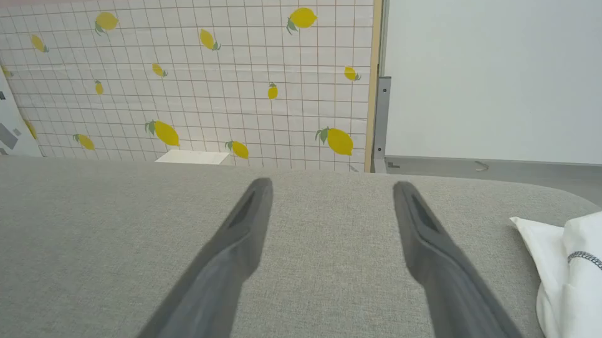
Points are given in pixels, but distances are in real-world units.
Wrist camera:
how far away is the point at [162, 122] from the point at [96, 238]
approximately 78 centimetres
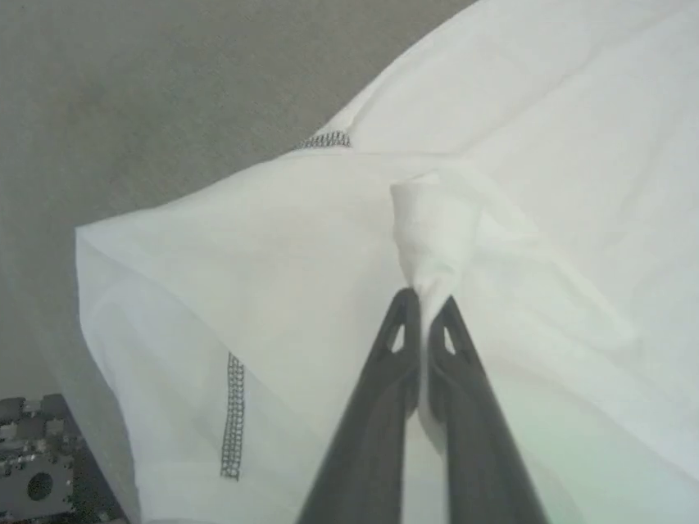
how far away is the point at [265, 49] from the point at [546, 278]
approximately 20 centimetres
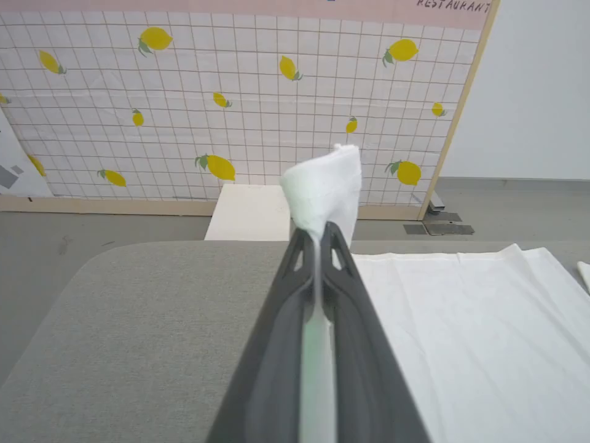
how far away is the point at [128, 271] from the point at [123, 301]
approximately 6 centimetres
